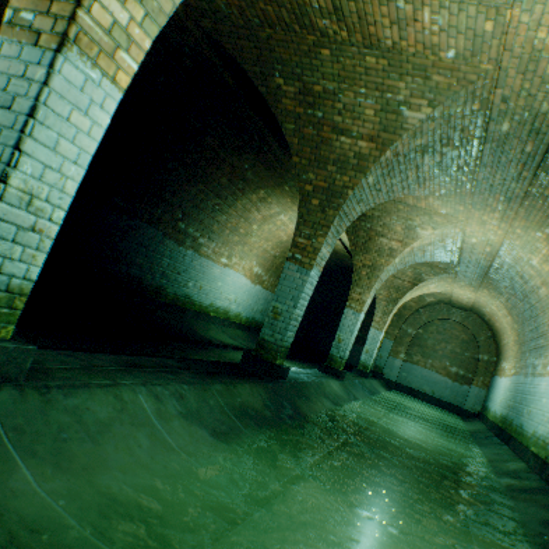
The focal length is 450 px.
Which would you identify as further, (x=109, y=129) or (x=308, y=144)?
(x=109, y=129)

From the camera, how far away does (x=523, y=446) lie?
8.86 metres

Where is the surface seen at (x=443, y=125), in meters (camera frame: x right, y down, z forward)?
(2.35, -2.03, 6.06)

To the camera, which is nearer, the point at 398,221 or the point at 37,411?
the point at 37,411

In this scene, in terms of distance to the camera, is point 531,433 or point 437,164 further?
point 531,433

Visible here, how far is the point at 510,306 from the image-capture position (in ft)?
44.1

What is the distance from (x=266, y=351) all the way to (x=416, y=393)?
15.2 meters

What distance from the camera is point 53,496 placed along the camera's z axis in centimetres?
225

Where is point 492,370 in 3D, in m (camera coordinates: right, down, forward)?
(9.71, 4.30, 18.74)

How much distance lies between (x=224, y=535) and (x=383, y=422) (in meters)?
8.08

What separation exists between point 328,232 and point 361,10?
3057 millimetres

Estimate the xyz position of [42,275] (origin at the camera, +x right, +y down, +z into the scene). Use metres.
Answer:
(-4.28, 0.07, 8.85)

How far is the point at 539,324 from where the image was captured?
35.4 feet

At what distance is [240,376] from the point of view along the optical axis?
19.9ft

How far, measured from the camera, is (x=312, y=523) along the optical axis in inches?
132

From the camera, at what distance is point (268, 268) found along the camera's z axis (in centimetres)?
1767

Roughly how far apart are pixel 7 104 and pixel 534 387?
11.4 metres

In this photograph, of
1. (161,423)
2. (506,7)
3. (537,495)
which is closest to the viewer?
(161,423)

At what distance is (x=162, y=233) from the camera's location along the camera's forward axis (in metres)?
11.6

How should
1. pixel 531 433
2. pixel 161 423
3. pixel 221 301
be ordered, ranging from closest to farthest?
pixel 161 423 → pixel 531 433 → pixel 221 301

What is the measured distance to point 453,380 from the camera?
19615mm

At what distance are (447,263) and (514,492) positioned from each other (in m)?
8.38

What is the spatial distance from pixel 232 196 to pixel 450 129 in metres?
7.56
